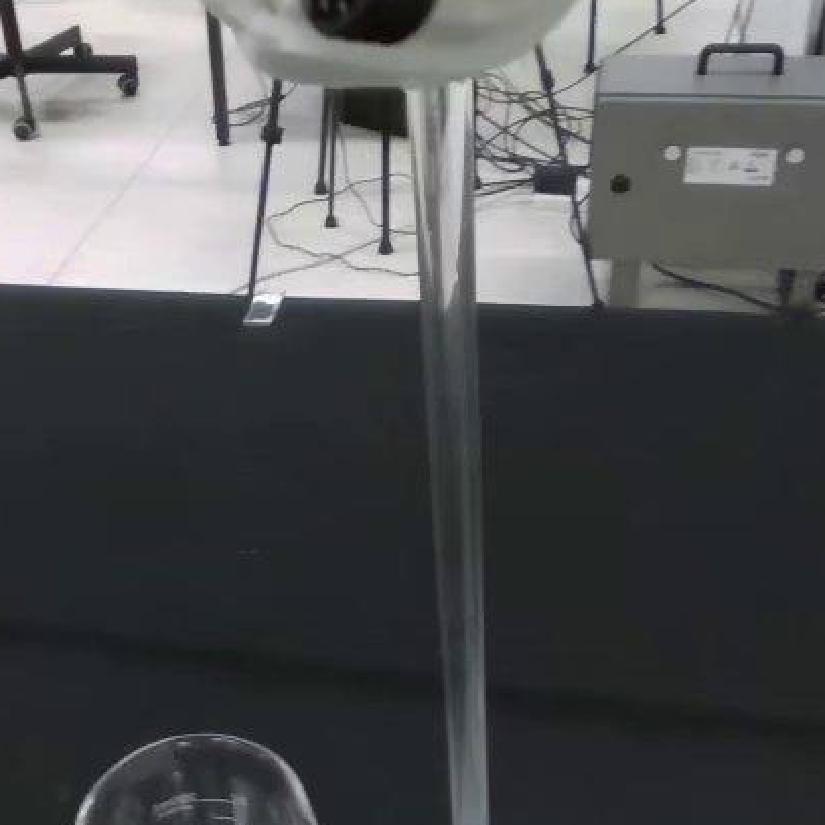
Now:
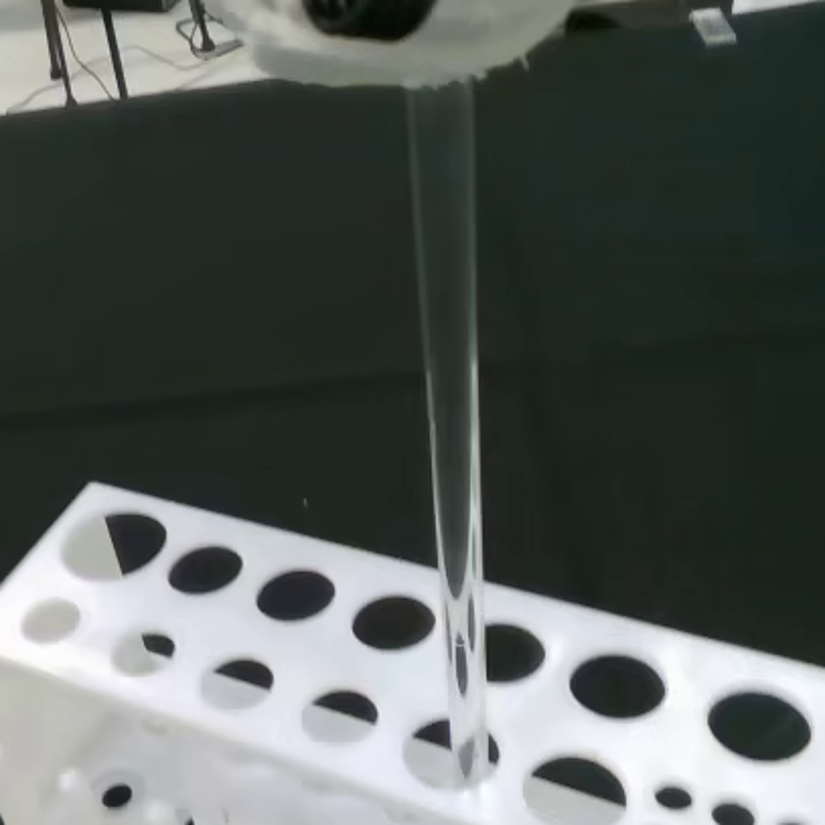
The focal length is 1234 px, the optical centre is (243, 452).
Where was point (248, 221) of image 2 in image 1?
[595, 482]
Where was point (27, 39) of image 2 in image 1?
[300, 149]
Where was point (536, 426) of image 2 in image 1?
out of view
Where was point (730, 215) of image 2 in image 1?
out of view
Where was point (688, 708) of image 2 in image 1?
out of view
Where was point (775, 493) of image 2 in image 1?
out of view
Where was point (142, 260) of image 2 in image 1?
[478, 504]
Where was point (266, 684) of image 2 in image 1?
out of view
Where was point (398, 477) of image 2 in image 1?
out of view
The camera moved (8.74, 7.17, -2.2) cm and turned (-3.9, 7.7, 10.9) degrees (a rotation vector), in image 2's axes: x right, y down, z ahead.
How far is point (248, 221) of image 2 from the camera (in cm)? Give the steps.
Match in image 1: (595, 482)
Lens distortion: small
With the camera's turn undone = (595, 482) rotated by (3.9, -7.7, -10.9) degrees = (414, 349)
Parallax in x = 414 − 248 = 166 px
Pixels from centre = 414 − 243 = 171 px
Depth = (focal length × move right − pixels from centre × move ahead) / parallax = (1234 × 8.74 − 171 × (-2.2)) / 166 = (10785.16 − (-376.2)) / 166 = 11161.36 / 166 = 67.2 cm
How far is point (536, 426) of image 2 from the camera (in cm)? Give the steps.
Match in image 1: out of view, so can't triangulate
Depth by eye ≈ 51.4 cm
